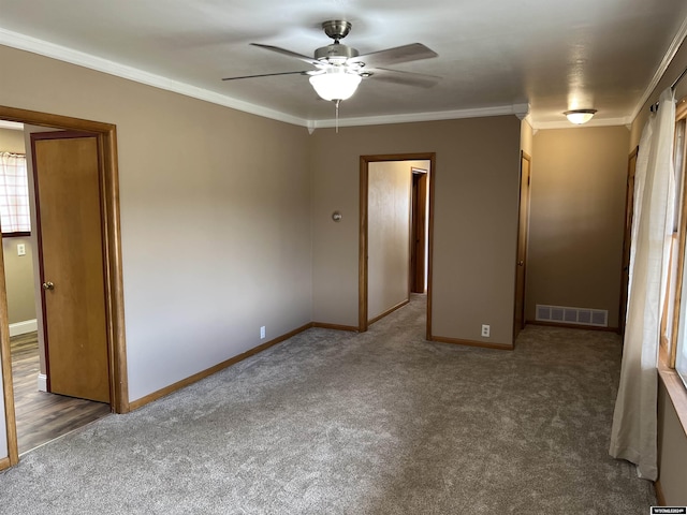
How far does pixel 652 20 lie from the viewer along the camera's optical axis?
2.44 meters

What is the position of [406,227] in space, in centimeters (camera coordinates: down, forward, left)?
(-46, 745, -98)

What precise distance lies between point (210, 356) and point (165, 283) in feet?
2.93

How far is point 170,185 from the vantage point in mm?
3770

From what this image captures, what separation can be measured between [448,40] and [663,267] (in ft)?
5.70

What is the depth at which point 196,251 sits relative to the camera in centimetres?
407

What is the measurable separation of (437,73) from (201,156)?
6.67 ft

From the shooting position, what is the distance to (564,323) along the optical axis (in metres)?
6.00

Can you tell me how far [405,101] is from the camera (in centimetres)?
450

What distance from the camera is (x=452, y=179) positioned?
507 centimetres

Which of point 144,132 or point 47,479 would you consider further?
point 144,132

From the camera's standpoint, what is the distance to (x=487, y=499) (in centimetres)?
247

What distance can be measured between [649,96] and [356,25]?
2.88 metres

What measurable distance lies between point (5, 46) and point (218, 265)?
2.21 metres

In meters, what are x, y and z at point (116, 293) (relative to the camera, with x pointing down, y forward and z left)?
(0.25, 3.38, 1.60)

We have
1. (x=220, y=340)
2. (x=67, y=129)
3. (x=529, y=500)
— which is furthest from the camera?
(x=220, y=340)

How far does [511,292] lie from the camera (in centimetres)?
495

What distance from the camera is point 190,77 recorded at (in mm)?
3656

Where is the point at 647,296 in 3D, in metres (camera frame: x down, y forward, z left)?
(0.21, 2.55, -1.62)

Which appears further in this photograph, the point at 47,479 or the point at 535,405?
the point at 535,405

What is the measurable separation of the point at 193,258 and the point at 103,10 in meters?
2.09

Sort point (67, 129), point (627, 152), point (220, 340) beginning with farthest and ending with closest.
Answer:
point (627, 152) > point (220, 340) > point (67, 129)
